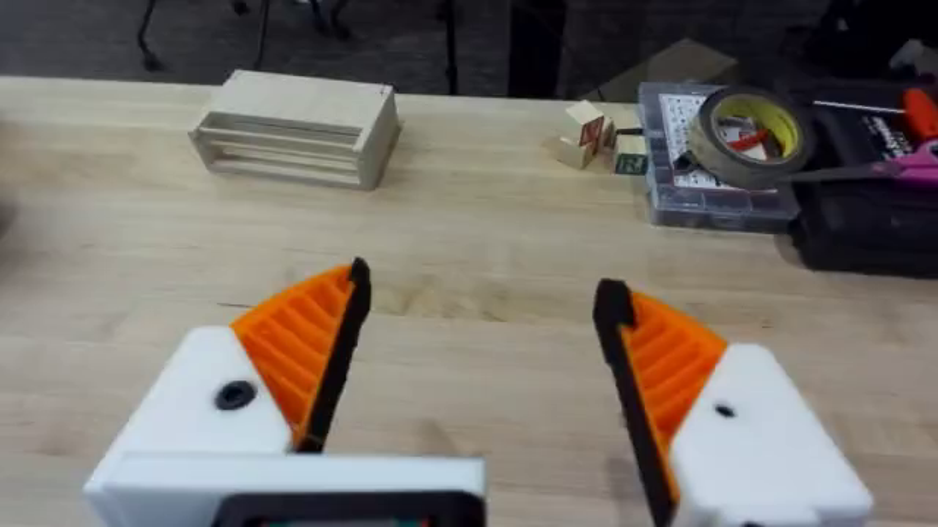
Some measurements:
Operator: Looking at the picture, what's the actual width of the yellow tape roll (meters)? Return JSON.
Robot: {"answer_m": 0.105}
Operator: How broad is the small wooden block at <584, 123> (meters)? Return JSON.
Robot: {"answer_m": 0.039}
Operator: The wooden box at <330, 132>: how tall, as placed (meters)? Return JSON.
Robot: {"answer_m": 0.054}
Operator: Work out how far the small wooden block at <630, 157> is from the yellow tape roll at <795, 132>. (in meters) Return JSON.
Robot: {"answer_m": 0.150}
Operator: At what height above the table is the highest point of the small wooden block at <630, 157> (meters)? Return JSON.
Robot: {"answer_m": 0.030}
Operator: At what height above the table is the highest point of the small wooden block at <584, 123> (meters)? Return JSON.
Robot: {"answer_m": 0.060}
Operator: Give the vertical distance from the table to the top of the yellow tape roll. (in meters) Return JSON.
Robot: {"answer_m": 0.078}
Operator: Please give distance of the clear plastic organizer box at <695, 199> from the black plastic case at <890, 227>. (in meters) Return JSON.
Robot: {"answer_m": 0.154}
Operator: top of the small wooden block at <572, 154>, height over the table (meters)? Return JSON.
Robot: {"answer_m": 0.026}
